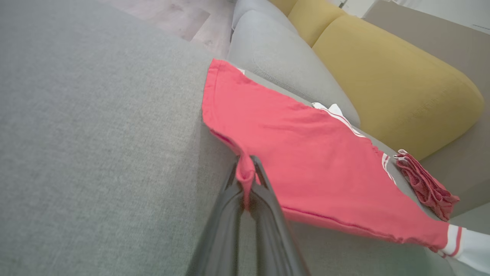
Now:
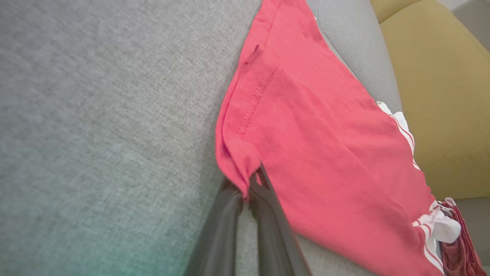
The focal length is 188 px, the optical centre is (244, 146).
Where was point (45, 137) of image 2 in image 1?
[135, 154]
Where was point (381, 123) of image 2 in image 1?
[311, 115]
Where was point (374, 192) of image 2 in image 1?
[306, 152]
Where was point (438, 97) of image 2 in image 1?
[373, 83]
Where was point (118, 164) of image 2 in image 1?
[163, 159]
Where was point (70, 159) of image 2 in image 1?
[146, 160]
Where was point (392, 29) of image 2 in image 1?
[322, 46]
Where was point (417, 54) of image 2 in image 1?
[347, 57]
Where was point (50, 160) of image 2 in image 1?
[139, 161]
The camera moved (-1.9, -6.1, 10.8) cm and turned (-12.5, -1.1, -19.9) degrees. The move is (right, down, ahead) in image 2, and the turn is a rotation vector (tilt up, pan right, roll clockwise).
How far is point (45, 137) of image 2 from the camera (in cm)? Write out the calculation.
In image 1: (135, 154)
Lens distortion: too large to triangulate
Estimated depth ≈ 6.3 cm
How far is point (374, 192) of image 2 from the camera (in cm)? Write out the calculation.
In image 1: (306, 152)
Lens distortion: small
With the camera's turn undone = (306, 152) rotated by (12.5, 1.1, 19.9) degrees = (312, 133)
Parallax in x = 312 − 374 = -62 px
Pixels from centre = 312 − 244 = 68 px
Depth = (focal length × move right − pixels from centre × move ahead) ÷ parallax = (188 × (-1.9) − 68 × 10.8) ÷ (-62) = (-357.2 − 734.4) ÷ (-62) = -1091.6 ÷ (-62) = 17.6 cm
